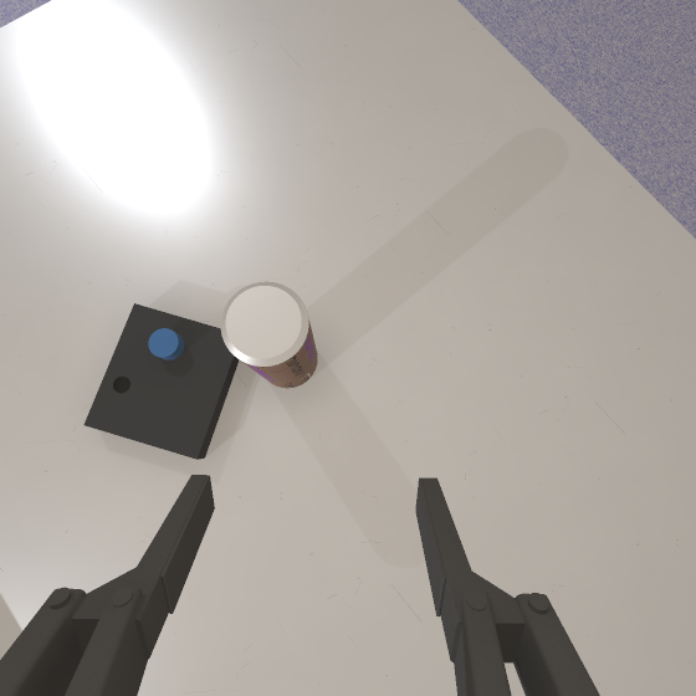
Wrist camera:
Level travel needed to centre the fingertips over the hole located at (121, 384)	184 mm
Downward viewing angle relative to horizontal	79°
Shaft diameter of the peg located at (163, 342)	25 mm
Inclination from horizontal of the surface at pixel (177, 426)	0°
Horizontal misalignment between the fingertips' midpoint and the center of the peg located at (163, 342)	165 mm
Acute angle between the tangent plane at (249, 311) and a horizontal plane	0°
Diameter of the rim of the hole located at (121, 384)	15 mm
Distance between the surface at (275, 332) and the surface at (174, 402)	155 mm
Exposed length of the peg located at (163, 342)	14 mm
